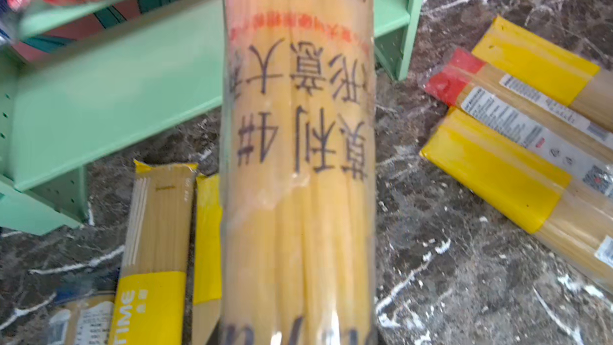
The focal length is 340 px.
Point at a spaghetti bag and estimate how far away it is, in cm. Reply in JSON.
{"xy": [298, 148], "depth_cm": 7.6}
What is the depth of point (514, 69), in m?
0.461
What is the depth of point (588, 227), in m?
0.339
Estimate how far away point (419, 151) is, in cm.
44.5
